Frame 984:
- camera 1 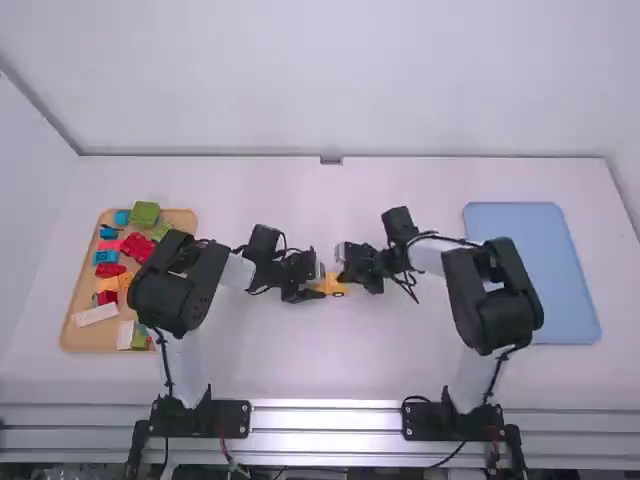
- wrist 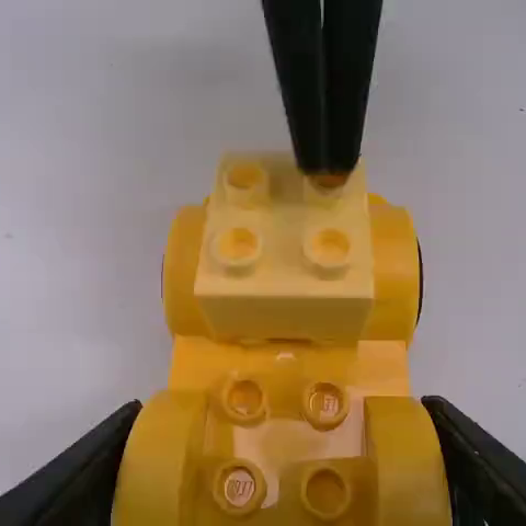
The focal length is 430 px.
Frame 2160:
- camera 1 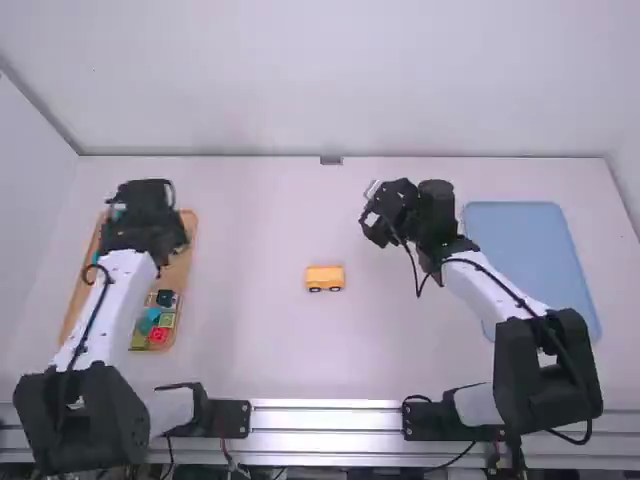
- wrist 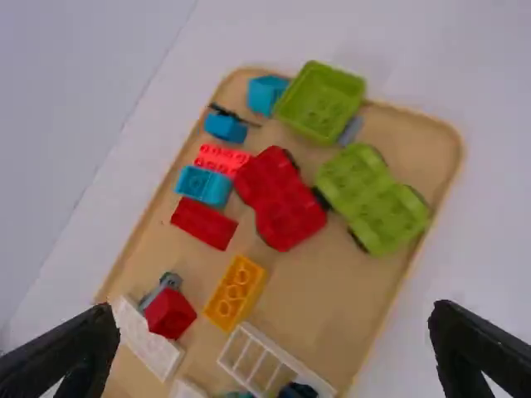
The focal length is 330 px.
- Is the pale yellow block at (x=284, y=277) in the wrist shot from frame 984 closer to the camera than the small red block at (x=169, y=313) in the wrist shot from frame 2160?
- yep
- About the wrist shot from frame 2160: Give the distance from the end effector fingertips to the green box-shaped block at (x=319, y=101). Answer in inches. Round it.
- about 10in
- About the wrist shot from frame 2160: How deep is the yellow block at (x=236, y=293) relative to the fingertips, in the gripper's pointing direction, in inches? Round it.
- about 6in
